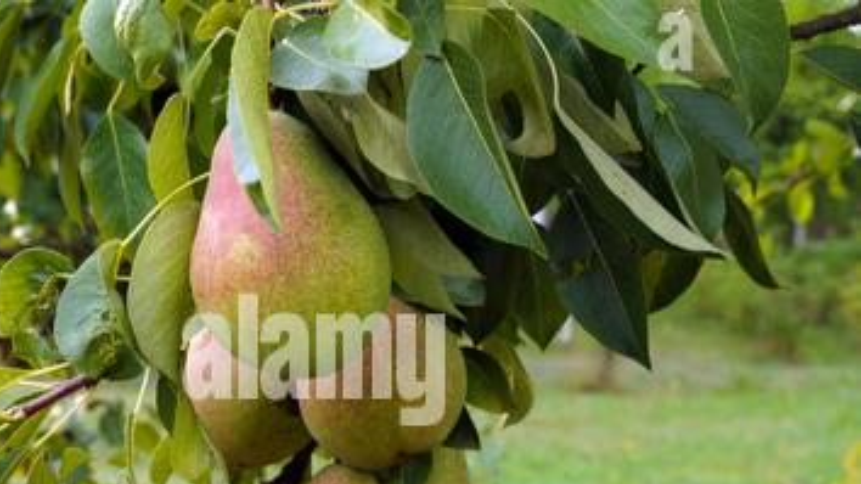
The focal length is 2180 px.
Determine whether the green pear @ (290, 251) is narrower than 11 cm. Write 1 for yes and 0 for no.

1

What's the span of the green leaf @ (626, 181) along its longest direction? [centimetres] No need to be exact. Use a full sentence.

In real life, the green leaf @ (626, 181) is about 10 cm long.

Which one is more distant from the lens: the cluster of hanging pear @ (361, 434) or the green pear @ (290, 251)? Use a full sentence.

Given the cluster of hanging pear @ (361, 434) and the green pear @ (290, 251), the farther one from the lens is the cluster of hanging pear.

